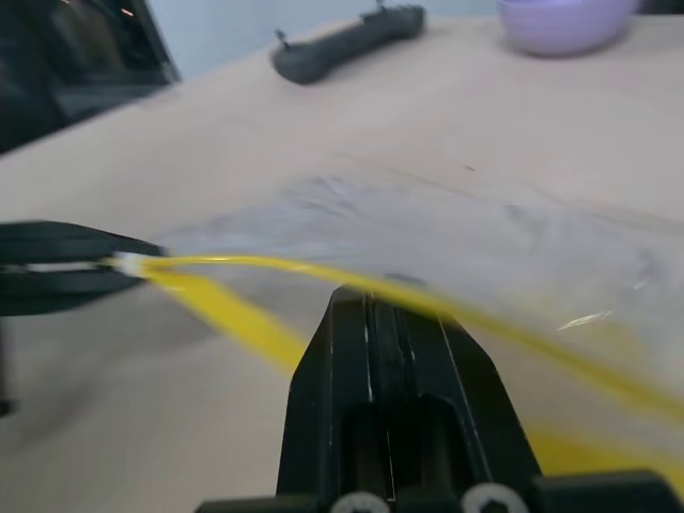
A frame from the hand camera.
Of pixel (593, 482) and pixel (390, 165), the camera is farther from pixel (390, 165).
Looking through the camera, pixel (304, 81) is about 46.8 cm away.
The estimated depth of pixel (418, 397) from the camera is 6.1 cm.
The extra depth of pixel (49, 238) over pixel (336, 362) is 10.9 cm.
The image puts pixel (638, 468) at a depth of 5.2 cm.
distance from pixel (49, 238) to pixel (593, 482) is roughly 19.9 cm
